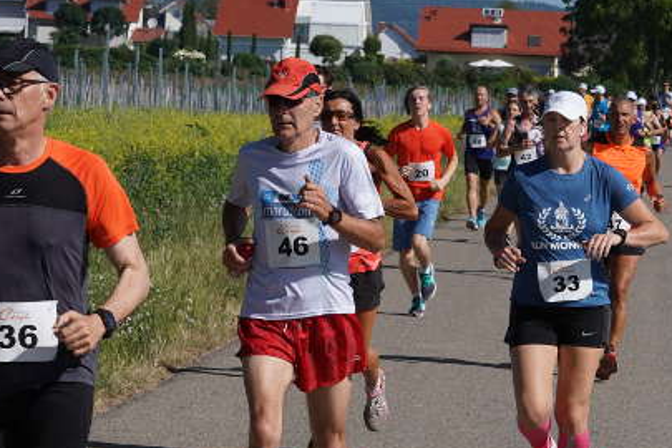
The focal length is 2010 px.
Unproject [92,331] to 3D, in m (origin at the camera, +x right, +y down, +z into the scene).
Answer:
(-0.65, 0.29, 5.43)

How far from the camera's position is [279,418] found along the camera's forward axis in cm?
710

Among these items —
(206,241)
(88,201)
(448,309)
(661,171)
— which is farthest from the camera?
(661,171)

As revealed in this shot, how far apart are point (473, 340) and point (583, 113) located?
6757 millimetres

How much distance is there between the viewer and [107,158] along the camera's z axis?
74.1ft

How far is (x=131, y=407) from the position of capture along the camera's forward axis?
1122cm

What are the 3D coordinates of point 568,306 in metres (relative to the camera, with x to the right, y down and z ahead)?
(0.95, 0.34, 8.25)

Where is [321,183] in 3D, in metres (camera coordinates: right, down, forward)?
(-0.05, -0.14, 7.19)

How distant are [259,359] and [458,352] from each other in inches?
284

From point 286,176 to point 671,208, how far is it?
27863 mm

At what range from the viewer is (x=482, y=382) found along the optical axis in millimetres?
12692

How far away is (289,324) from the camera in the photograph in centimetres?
714

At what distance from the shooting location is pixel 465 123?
83.1 ft

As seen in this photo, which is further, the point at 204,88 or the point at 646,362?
the point at 204,88

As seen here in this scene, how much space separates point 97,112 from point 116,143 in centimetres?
1586

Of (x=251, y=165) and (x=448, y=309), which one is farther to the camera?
(x=448, y=309)

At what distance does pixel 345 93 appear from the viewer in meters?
9.62

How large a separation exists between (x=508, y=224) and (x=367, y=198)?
1.45 metres

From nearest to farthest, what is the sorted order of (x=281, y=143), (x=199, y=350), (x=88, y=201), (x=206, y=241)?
(x=88, y=201), (x=281, y=143), (x=199, y=350), (x=206, y=241)

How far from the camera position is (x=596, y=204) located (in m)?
8.29

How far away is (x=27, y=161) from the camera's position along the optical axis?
5.55 meters

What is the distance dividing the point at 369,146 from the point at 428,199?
5155 millimetres

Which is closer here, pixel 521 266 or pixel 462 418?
pixel 521 266
